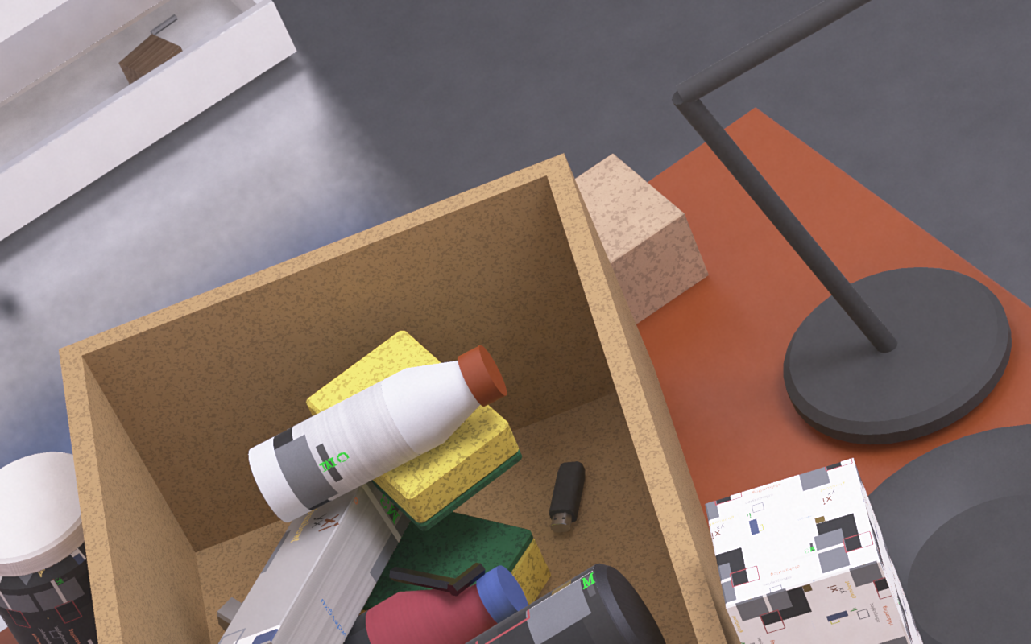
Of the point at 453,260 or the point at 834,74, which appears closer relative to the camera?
the point at 453,260

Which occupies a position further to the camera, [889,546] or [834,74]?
[834,74]

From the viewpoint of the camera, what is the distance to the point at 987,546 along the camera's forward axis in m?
1.82

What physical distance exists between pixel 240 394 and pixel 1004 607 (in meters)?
0.45

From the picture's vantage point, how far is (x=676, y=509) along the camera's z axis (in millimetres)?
1680

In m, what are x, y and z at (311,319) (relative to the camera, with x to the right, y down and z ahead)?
(-0.113, -0.001, 1.926)

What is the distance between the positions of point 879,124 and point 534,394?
1.31 m

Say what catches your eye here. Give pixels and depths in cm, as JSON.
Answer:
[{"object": "bottle", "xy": [372, 432], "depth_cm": 182.0}]

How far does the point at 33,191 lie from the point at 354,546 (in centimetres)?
174.2

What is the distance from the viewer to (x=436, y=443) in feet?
6.00

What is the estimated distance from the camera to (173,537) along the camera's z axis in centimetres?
197.3

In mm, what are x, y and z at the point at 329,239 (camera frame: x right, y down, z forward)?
(-182, -80, 3381)

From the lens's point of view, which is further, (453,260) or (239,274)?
(239,274)

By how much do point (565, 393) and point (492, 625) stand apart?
227mm

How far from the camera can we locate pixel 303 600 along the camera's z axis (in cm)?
178.5

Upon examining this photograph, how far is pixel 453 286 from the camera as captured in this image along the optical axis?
1930 millimetres

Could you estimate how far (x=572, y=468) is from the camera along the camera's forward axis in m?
1.95

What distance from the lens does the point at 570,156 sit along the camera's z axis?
3.35m
